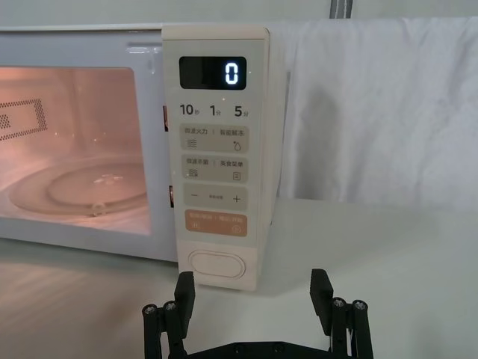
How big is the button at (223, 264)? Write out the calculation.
Physical size ≈ 5.8 cm
Edges: (188, 260), (245, 267)
Size in pixels = √((245 − 188)² + (267 − 260)²) = 57 px
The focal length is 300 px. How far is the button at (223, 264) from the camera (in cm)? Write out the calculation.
Distance = focal length × physical size / size in pixels = 300 × 5.8 / 57 = 30.5 cm
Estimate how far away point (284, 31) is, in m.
0.514
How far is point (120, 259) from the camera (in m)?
0.358
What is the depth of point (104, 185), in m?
0.450
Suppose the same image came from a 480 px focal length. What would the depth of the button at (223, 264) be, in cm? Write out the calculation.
Distance = focal length × physical size / size in pixels = 480 × 5.8 / 57 = 48.8 cm
